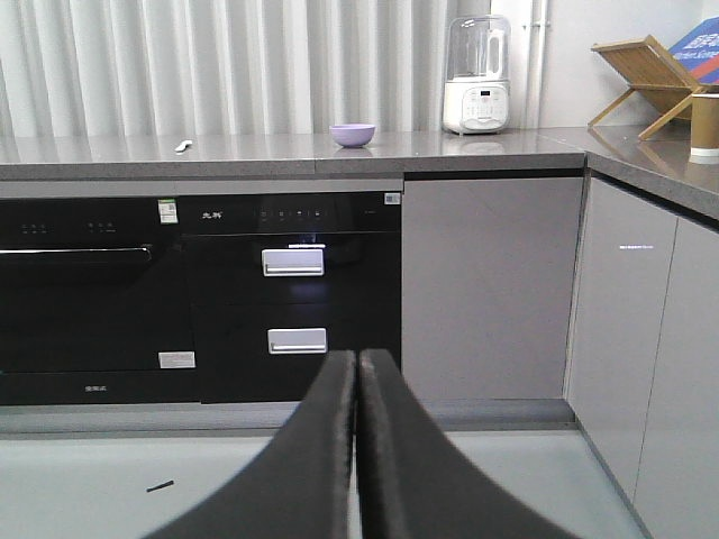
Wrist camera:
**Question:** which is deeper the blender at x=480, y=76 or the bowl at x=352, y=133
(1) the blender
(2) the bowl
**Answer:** (1) the blender

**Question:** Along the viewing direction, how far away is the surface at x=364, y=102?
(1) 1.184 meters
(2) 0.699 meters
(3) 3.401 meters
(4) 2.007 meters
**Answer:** (4) 2.007 meters

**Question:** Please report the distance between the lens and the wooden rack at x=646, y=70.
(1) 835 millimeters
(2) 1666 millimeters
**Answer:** (2) 1666 millimeters

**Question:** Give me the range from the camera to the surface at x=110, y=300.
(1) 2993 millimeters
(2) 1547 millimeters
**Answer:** (2) 1547 millimeters

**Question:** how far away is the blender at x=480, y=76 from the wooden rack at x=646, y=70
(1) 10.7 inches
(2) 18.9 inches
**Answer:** (2) 18.9 inches

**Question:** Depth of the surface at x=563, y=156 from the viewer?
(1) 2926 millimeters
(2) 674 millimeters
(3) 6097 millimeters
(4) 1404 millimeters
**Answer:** (4) 1404 millimeters

